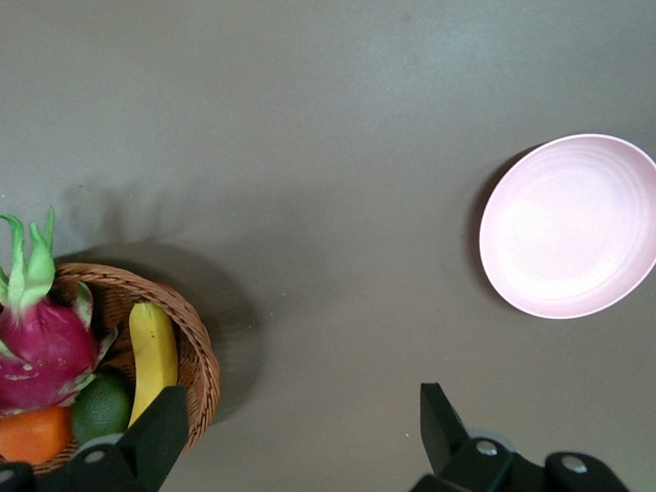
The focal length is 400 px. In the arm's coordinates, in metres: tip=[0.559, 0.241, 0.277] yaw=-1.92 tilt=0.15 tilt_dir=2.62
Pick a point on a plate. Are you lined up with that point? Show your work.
Plate: at (568, 236)
Where the gripper would land: (324, 236)
Error right in the image ≈ 0.266 m
Error up in the image ≈ -0.001 m
Image right, in the arm's axes = (cos(yaw), sin(yaw)) = (cos(-1.92), sin(-1.92)) = (-0.342, -0.940)
Image up, in the arm's axes = (-sin(yaw), cos(yaw)) = (0.940, -0.342)
Move = error right · image right + error up · image up = 0.266 · (-0.342, -0.940) + (-0.001) · (0.940, -0.342) = (-0.092, -0.250) m
New position = tip + move = (0.559, 0.241) + (-0.092, -0.250) = (0.467, -0.009) m
Distance to move = √((-0.092)² + (-0.250)²) = 0.266 m
Lined up (within 0.02 m)? 0.266 ≥ 0.02, so no
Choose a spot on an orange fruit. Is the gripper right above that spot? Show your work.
Orange fruit: at (33, 436)
Where the gripper would land: (324, 236)
Error right in the image ≈ -0.303 m
Error up in the image ≈ -0.192 m
Image right, in the arm's axes = (cos(yaw), sin(yaw)) = (cos(-1.92), sin(-1.92)) = (-0.342, -0.940)
Image up, in the arm's axes = (-sin(yaw), cos(yaw)) = (0.940, -0.342)
Move = error right · image right + error up · image up = -0.303 · (-0.342, -0.940) + (-0.192) · (0.940, -0.342) = (-0.077, 0.350) m
New position = tip + move = (0.559, 0.241) + (-0.077, 0.350) = (0.482, 0.591) m
Distance to move = √((-0.077)² + 0.350²) = 0.358 m
Lined up (within 0.02 m)? 0.358 ≥ 0.02, so no
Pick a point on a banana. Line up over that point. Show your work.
Banana: at (151, 328)
Where the gripper would land: (324, 236)
Error right in the image ≈ -0.168 m
Error up in the image ≈ -0.075 m
Image right, in the arm's axes = (cos(yaw), sin(yaw)) = (cos(-1.92), sin(-1.92)) = (-0.342, -0.940)
Image up, in the arm's axes = (-sin(yaw), cos(yaw)) = (0.940, -0.342)
Move = error right · image right + error up · image up = -0.168 · (-0.342, -0.940) + (-0.075) · (0.940, -0.342) = (-0.013, 0.184) m
New position = tip + move = (0.559, 0.241) + (-0.013, 0.184) = (0.546, 0.425) m
Distance to move = √((-0.013)² + 0.184²) = 0.184 m
Lined up before moving (within 0.02 m)? 0.184 ≥ 0.02, so no
